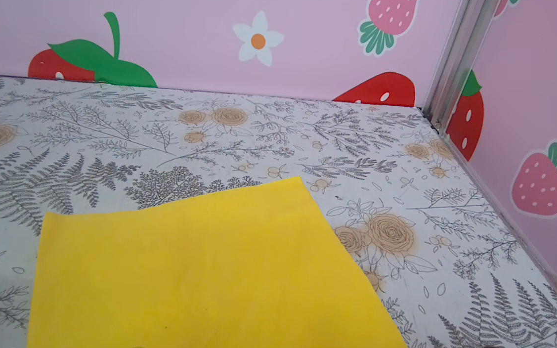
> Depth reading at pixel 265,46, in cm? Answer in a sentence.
It's 44.5 centimeters away.
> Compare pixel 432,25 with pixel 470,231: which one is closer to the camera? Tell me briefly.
Pixel 470,231, by the look of it.
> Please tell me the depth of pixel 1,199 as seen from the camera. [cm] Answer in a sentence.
It's roughly 27.2 centimeters from the lens.
